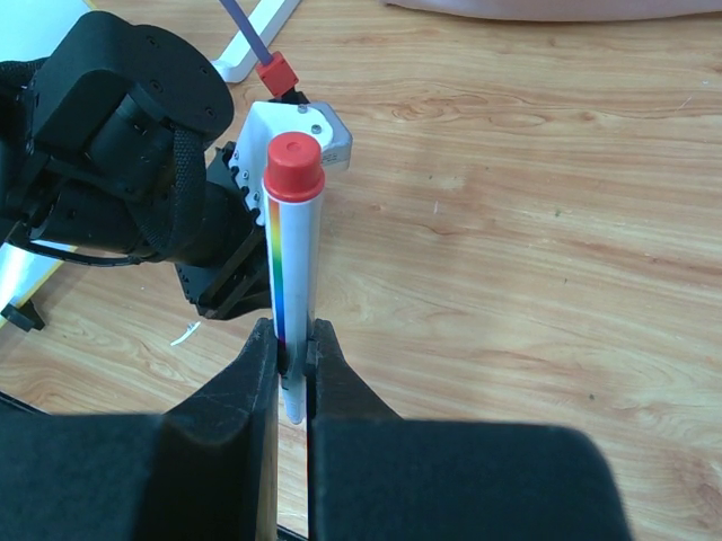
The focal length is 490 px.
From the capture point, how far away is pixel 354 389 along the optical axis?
91 millimetres

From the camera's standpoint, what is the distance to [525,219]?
0.39m

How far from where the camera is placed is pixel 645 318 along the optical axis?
1.123 ft

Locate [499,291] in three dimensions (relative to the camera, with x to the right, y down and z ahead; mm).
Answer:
(102, 15, 371)

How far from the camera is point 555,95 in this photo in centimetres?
41.6

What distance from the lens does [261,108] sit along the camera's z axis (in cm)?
27.5

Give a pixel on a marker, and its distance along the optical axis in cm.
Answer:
(291,271), 9.7 cm

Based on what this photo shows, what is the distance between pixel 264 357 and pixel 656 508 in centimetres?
30.5

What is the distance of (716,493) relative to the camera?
0.990 ft

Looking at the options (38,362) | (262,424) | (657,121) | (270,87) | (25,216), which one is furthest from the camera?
(38,362)

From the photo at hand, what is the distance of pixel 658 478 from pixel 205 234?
1.022 feet

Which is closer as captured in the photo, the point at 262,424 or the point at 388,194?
the point at 262,424

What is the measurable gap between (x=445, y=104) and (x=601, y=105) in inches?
4.88

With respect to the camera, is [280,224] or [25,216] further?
[25,216]

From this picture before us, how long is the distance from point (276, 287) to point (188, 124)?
12.5cm

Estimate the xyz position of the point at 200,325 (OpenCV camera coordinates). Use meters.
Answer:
(-0.144, 0.049, 0.421)

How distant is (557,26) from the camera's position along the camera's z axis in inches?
17.20

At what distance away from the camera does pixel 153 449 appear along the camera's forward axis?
0.111ft
